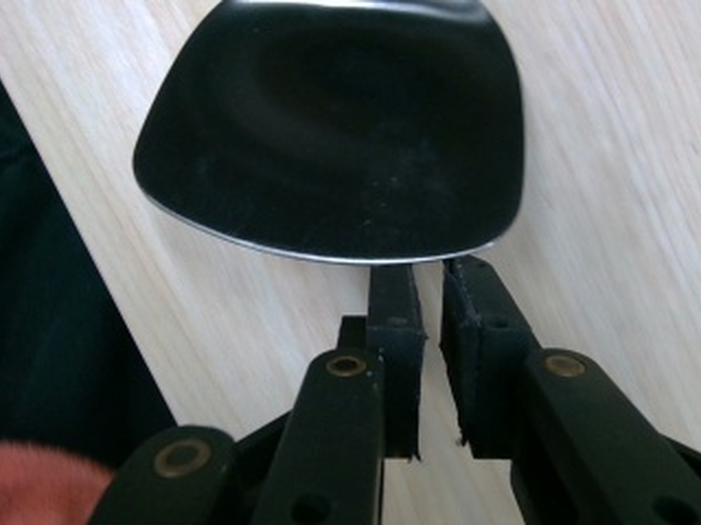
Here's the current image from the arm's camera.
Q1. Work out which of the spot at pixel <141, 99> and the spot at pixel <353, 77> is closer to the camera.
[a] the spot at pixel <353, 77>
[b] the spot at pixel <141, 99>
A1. [a] the spot at pixel <353, 77>

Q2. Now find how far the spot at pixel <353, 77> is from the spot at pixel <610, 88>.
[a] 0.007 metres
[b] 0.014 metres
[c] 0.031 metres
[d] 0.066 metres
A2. [d] 0.066 metres

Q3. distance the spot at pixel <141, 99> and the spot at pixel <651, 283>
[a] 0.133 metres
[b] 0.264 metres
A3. [a] 0.133 metres

